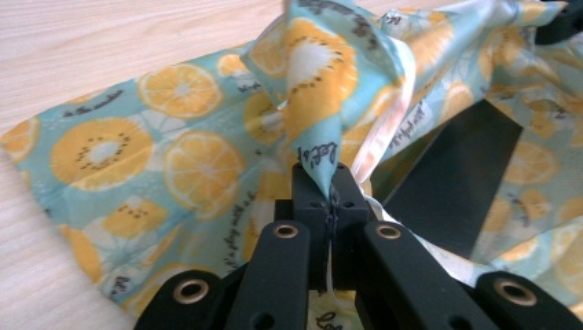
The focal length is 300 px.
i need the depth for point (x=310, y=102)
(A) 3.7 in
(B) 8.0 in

(A)

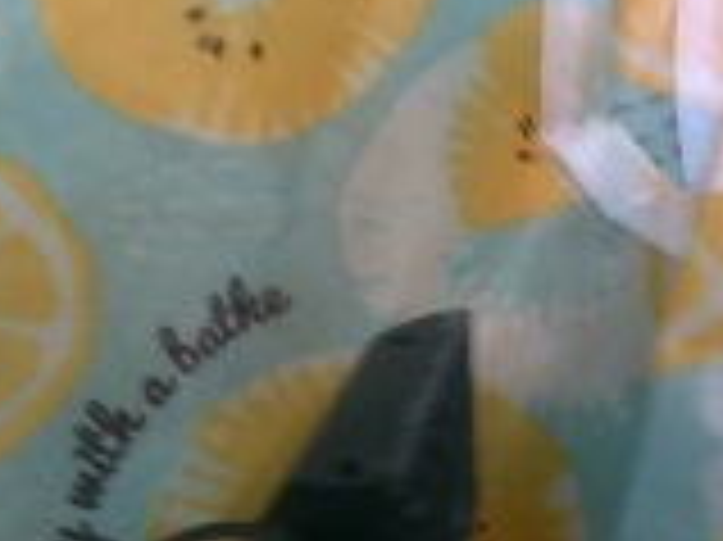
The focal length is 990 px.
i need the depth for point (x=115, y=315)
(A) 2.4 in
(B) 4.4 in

(B)

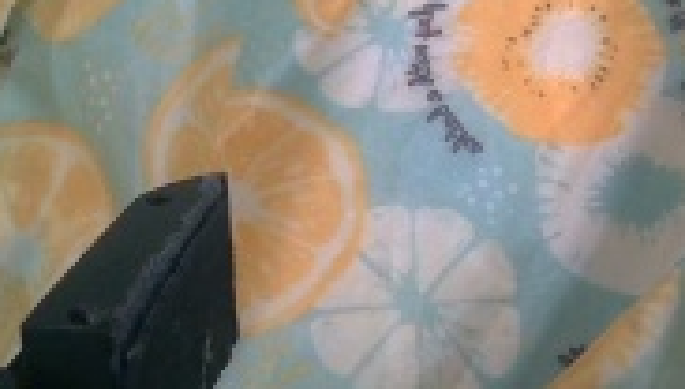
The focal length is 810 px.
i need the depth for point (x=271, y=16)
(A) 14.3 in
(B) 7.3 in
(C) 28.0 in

(B)

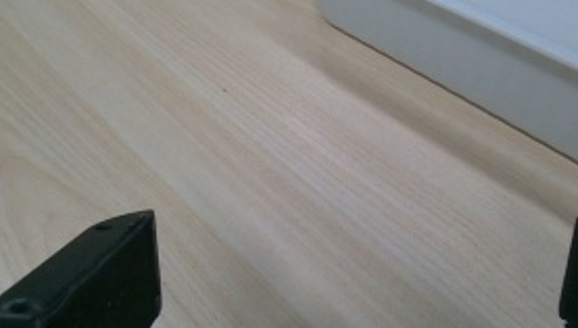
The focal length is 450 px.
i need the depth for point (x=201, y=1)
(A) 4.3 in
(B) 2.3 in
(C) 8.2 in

(C)

